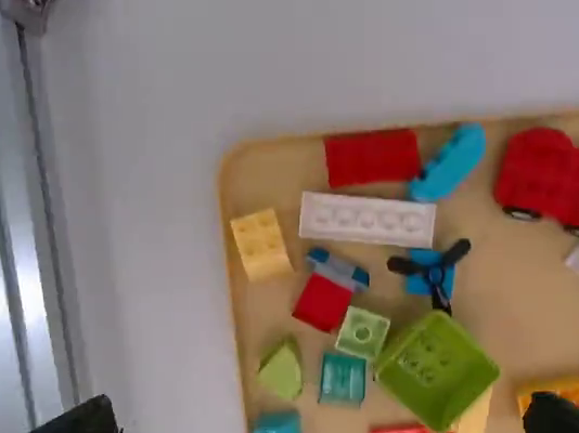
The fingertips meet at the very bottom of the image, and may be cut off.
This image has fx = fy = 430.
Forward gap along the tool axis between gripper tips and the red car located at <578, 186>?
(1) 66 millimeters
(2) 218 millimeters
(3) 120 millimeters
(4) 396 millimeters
2
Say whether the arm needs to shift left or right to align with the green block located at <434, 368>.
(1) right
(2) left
1
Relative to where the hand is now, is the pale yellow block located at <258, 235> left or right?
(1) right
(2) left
2
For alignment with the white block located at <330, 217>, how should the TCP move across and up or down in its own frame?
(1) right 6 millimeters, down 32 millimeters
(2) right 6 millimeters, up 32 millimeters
1
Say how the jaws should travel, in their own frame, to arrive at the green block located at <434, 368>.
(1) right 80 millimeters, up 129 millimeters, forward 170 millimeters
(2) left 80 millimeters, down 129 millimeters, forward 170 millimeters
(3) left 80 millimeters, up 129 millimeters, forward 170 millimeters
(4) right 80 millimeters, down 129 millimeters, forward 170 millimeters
4
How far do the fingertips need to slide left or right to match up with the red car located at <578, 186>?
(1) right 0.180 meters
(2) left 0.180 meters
1
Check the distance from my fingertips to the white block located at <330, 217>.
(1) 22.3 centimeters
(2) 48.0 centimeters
1
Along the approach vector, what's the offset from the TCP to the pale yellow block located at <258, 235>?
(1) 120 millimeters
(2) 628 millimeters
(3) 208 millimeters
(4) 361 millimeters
3
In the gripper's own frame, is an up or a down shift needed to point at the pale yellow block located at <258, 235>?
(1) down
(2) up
1
